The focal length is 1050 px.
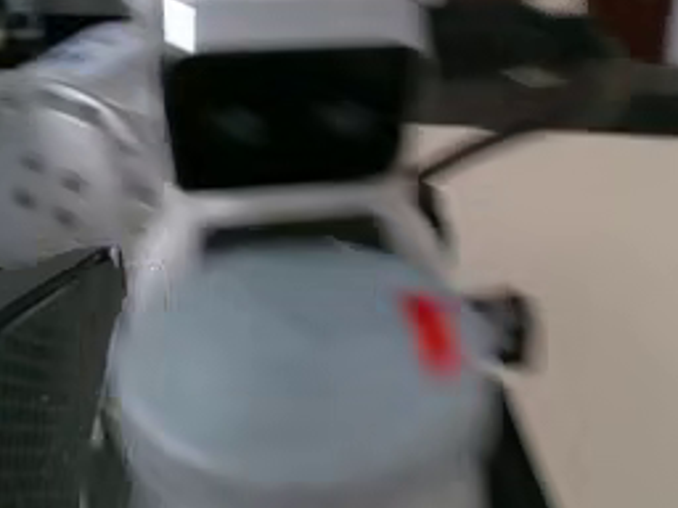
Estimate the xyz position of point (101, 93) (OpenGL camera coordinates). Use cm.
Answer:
(-6.5, 4.5, -29.0)

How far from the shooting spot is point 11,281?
0.286 feet

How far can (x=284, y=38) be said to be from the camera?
14.5 centimetres

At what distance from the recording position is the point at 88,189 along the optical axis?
0.296m

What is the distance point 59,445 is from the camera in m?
0.087

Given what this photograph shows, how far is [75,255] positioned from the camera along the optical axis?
0.319ft

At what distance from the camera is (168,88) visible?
0.149 meters

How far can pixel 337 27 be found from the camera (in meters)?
0.146

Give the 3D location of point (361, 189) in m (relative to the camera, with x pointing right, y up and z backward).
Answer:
(0.004, 0.011, -0.174)

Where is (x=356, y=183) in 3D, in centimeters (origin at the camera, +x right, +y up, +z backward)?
(0.3, 1.2, -17.3)

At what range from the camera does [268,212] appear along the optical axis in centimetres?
17.2

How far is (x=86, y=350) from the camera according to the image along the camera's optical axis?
9.4 cm
